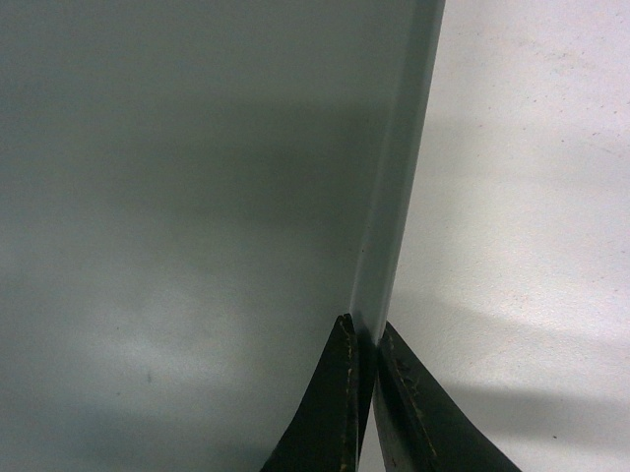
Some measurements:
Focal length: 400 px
(1) Quick sanity check: the spot at (445, 412) more than 20 centimetres out from the camera? Return a boolean.
Solution: False
(2) I want to know how far the spot at (143, 293) is from the camera.
Solution: About 11.5 centimetres.
(3) In three-dimensional space, how far apart are the spot at (560, 407) and the spot at (469, 119)?
Solution: About 9.1 centimetres.
(4) Could you estimate how far the spot at (560, 407) is from the camera?
Solution: About 11.4 centimetres.
(5) what is distance of the spot at (32, 214) to the camera
Solution: About 12.6 centimetres.
(6) the depth at the spot at (49, 92)?
Solution: About 13.4 centimetres.
(7) Find the distance between the spot at (597, 235) and the camera.
Solution: About 11.6 centimetres.
